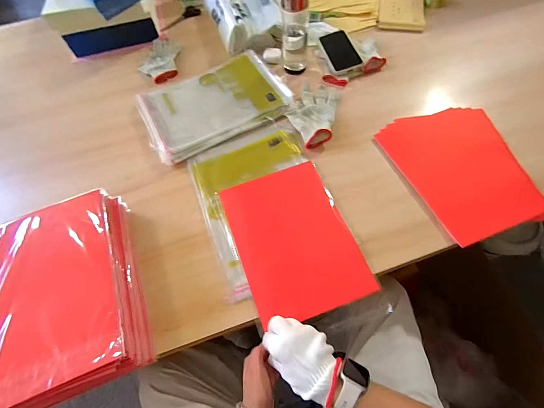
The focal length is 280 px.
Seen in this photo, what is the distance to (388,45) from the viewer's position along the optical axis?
0.77 metres

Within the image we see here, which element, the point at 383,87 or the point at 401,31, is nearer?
the point at 383,87

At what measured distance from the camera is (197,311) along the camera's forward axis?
1.542 ft

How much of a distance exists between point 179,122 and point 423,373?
2.383ft

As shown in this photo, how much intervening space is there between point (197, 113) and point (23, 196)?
440 mm

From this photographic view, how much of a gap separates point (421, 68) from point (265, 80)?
0.42 m

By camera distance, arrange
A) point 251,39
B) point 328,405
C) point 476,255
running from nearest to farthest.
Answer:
1. point 328,405
2. point 251,39
3. point 476,255

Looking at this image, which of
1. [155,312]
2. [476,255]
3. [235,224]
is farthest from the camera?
[476,255]

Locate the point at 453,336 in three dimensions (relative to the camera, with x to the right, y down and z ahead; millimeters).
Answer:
(589, 433, 879)

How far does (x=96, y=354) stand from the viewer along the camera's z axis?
14.57 inches

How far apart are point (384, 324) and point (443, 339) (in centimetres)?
50.7

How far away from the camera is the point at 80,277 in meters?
0.44

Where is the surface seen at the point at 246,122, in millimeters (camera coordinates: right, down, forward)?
(-61, -194, 672)

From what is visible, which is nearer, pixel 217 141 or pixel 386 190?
pixel 386 190

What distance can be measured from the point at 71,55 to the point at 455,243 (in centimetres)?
112.5

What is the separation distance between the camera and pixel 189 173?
61.6 cm

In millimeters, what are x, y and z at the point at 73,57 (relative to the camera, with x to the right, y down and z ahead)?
(-595, -439, 856)

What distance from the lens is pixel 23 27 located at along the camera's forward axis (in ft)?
2.98

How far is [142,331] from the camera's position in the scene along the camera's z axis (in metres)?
0.44

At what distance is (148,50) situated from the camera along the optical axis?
842mm

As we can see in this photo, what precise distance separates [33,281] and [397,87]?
2.880 feet

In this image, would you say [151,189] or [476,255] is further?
[476,255]

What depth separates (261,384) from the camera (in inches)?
15.13
